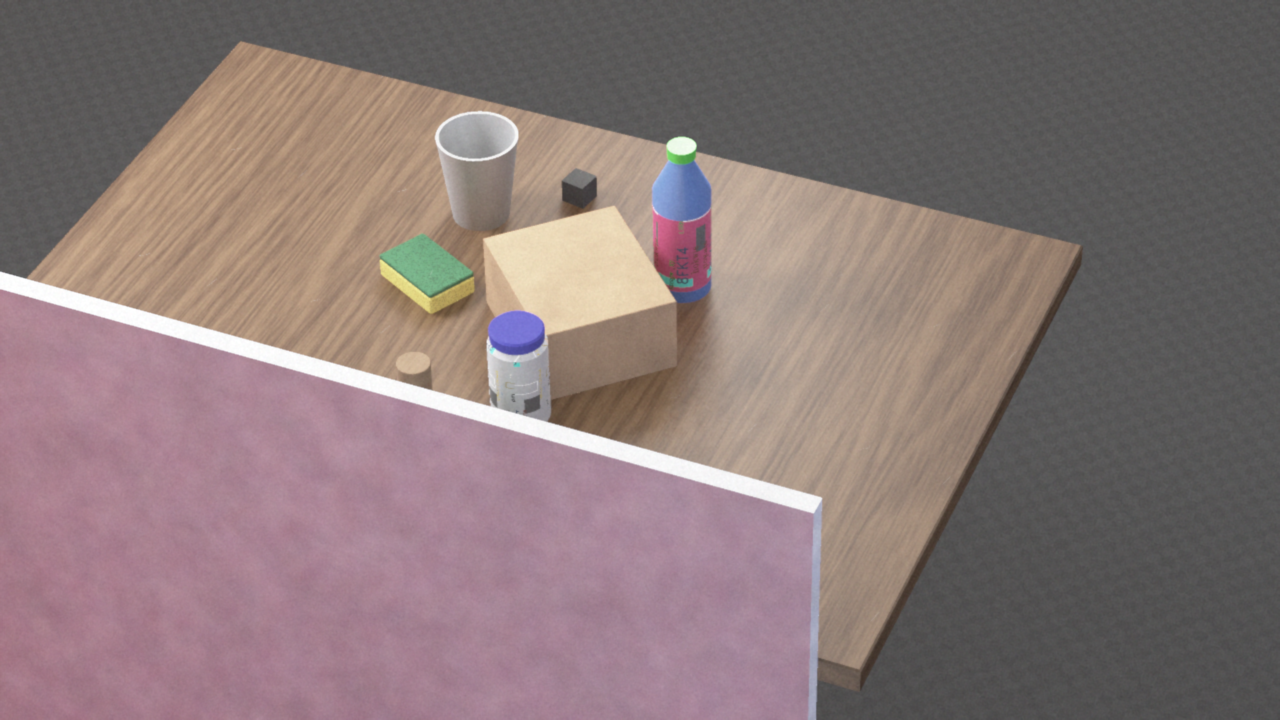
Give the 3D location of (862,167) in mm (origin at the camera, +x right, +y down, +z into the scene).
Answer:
(329, -284, 4846)

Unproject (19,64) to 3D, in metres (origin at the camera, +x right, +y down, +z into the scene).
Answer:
(-0.961, -0.458, 5.080)

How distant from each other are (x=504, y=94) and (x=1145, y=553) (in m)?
1.336

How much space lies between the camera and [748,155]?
487.2 cm

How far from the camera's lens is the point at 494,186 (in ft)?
11.699

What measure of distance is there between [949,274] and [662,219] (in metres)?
0.329

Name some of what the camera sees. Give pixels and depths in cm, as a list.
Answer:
- jar [519,365]: 328.8 cm
- box [586,298]: 337.8 cm

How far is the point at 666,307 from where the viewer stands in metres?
3.372

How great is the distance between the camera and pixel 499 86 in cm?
501.6

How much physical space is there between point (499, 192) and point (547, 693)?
74.4 cm

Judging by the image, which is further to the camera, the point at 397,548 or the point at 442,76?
the point at 442,76

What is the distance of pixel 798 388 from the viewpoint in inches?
133.84

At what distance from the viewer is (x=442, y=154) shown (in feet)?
11.650

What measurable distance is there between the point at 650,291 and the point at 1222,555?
1147 millimetres

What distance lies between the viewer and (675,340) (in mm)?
3406

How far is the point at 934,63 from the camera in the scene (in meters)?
5.046

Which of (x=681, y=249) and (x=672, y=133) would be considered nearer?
(x=681, y=249)
